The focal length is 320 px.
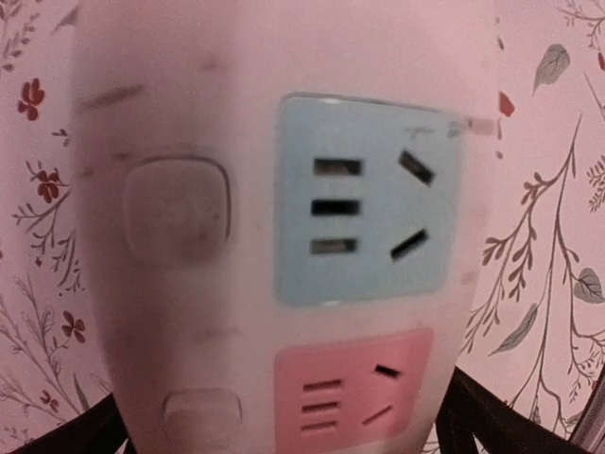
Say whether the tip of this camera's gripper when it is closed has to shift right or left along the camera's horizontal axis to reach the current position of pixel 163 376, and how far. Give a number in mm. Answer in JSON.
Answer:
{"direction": "left", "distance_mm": 26}

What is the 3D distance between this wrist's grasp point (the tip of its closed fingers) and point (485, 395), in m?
0.056

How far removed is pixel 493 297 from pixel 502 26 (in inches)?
3.97

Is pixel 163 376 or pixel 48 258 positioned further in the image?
pixel 48 258

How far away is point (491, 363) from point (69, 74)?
0.200 m

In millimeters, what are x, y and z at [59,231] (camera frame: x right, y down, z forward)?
(-91, 3, 98)

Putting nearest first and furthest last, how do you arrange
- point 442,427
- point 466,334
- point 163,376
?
point 163,376 → point 442,427 → point 466,334

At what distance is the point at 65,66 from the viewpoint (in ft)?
0.287

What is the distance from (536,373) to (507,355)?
2.8 cm

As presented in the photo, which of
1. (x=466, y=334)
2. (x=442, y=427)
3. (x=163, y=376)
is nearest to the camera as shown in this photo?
(x=163, y=376)

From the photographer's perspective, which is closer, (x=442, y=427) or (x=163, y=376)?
(x=163, y=376)

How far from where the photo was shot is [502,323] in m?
0.106

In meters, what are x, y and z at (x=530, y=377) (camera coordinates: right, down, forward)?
(0.109, 0.073, 0.113)

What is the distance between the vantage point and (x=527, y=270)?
0.336 ft

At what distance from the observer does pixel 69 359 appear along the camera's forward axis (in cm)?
10.9

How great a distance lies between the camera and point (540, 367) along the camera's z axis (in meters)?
0.112

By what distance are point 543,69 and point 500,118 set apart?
32mm

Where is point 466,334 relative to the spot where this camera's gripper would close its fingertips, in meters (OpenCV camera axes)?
(0.063, -0.010, 0.014)

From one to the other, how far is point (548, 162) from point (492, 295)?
0.055m

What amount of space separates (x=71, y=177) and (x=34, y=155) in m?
0.022

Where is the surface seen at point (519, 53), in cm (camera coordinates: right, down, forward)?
(8.0, -6.1, 8.8)

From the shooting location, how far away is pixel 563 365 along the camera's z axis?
0.112 m

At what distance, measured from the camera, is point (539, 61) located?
88 millimetres

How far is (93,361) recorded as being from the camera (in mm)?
109

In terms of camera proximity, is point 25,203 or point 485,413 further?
point 25,203

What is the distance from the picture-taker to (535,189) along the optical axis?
0.317 ft
